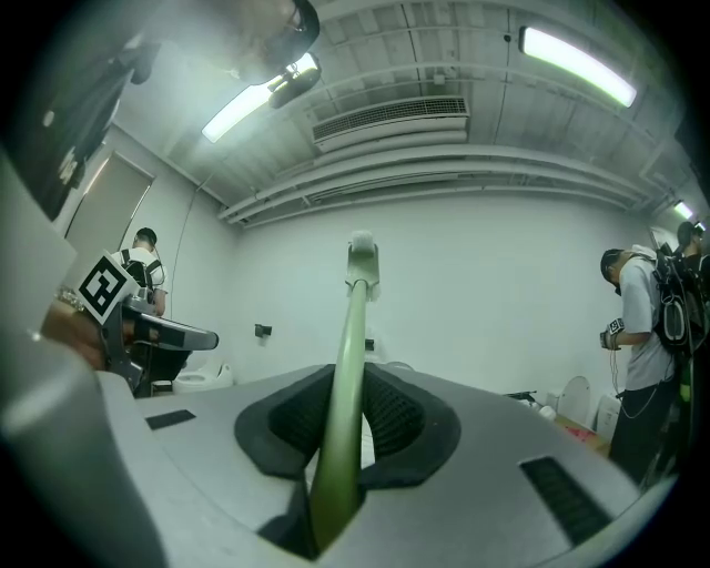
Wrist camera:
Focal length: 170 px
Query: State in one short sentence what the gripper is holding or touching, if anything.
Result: It appears to be holding a long, pale green stick with a whitish head at its far end.
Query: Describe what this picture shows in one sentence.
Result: A fisheye view from a gripper shows a long greenish rod-like object between its jaws, in a white-walled room where people wearing backpacks or harnesses stand under bright ceiling lights.
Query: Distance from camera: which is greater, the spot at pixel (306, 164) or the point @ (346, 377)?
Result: The spot at pixel (306, 164) lies farther out.
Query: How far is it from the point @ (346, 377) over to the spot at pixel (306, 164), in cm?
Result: It's about 221 cm.
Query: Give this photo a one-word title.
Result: Gripper
